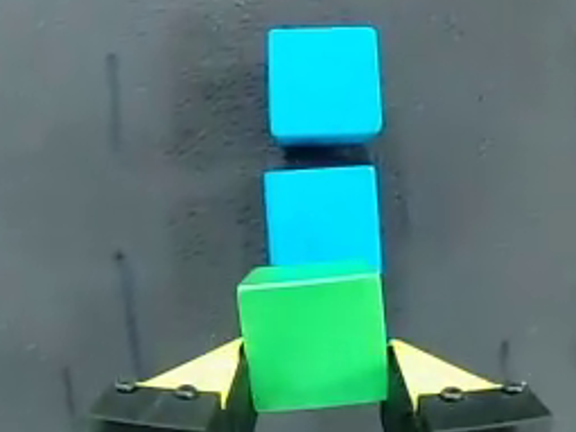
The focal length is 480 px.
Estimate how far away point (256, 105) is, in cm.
15.7
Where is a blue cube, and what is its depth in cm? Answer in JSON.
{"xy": [324, 71], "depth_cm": 12.7}
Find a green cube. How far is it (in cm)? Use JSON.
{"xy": [312, 320], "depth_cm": 9.8}
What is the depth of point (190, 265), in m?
0.154
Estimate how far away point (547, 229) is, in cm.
15.4
